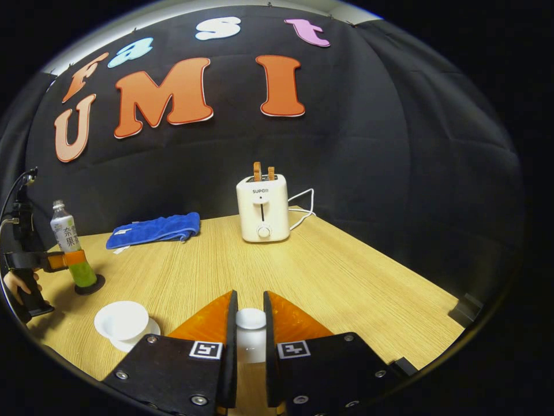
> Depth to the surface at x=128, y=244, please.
about 0.426 meters
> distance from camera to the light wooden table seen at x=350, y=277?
about 0.270 meters
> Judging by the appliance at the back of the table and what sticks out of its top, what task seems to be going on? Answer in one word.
Toasting
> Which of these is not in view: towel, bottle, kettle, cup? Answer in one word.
Kettle
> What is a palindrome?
A palindrome is a word or phrase that reads the same forwards and backwards, such as "level".
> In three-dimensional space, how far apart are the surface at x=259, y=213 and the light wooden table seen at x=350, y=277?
about 0.249 meters
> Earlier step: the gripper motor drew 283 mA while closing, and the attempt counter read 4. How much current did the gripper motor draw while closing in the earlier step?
283 mA
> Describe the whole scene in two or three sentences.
A gripper with orange fingers reaches over a light wooden table that has a white toaster, a folded blue cloth, a bottle and a white cup or bowl on it. Behind the table hangs a black curtain with large colourful letters on it. Part of another dark device can be seen at the left edge.
